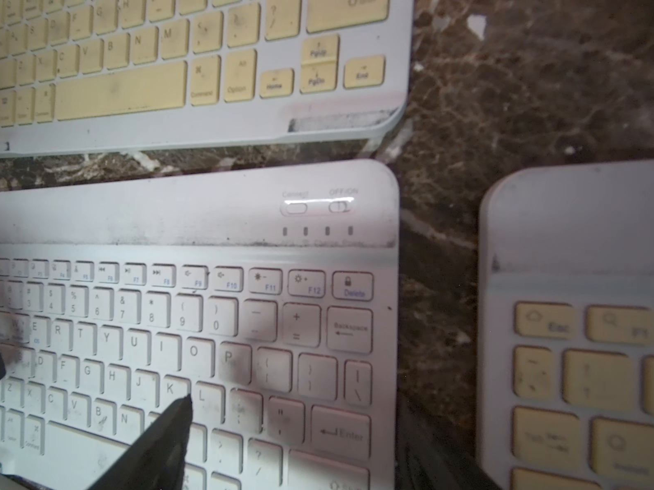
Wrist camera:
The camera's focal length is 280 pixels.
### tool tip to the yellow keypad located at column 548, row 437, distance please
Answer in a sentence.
The yellow keypad located at column 548, row 437 sits 7.6 centimetres from the gripper's fingertips.

